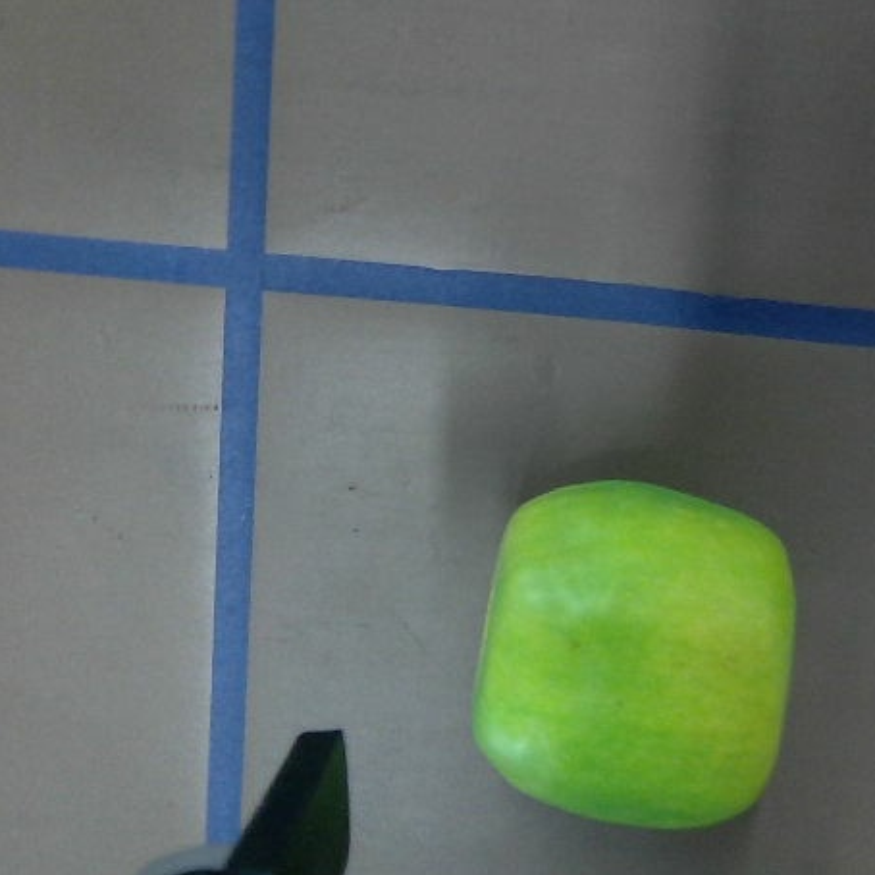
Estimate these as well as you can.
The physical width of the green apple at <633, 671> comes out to 67 millimetres.
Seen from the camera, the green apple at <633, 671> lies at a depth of 186 millimetres.
